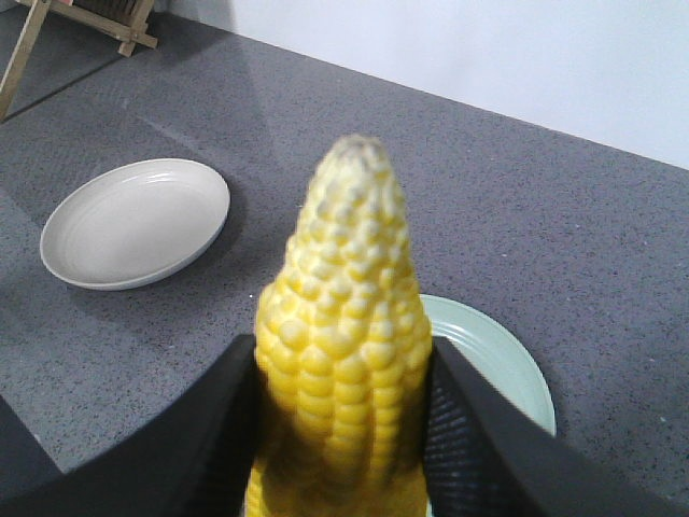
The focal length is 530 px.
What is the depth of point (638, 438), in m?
0.383
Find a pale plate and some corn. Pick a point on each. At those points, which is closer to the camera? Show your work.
Pale plate: pixel (144, 218), depth ~ 60.8 cm
Corn: pixel (342, 327), depth ~ 9.8 cm
Depths: 9.8 < 60.8
Closer: corn
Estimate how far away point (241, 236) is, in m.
0.576
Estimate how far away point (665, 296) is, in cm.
46.4
